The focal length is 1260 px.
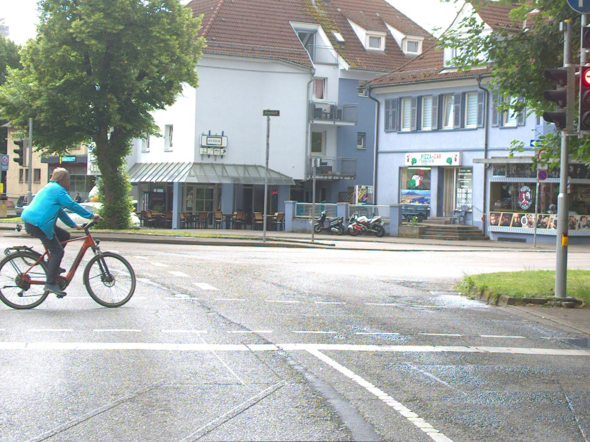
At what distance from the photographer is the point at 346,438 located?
799 centimetres

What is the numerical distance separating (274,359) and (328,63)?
56.7 metres

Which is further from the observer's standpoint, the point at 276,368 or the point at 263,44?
the point at 263,44

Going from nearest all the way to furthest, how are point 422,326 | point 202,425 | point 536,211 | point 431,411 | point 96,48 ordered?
1. point 202,425
2. point 431,411
3. point 422,326
4. point 96,48
5. point 536,211

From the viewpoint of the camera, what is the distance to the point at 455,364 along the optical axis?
11.6 metres

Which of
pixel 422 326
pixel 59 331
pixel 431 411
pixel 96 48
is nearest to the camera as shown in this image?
pixel 431 411

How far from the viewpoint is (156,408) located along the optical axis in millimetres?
8918

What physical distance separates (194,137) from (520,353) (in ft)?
173

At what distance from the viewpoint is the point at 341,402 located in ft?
30.7

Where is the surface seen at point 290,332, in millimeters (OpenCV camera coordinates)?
(-48, 1229, 13972)

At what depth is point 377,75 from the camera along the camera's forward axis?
68.9m

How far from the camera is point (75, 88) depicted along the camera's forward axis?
44895mm

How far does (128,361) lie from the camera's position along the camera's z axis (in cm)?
1121

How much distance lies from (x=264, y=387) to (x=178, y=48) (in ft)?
104

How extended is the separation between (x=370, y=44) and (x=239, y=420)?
62674 millimetres

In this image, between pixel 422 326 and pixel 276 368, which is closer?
pixel 276 368

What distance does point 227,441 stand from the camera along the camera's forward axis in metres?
7.80

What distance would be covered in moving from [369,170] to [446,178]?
10836 mm

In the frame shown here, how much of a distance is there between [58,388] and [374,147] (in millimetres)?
59915

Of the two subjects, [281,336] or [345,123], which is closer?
[281,336]

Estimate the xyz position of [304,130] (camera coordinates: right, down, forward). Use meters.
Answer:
(0.51, -4.69, 65.74)

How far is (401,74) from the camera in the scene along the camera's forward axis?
62.4 meters

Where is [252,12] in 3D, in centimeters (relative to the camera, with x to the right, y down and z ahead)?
(-229, -1106, 6725)
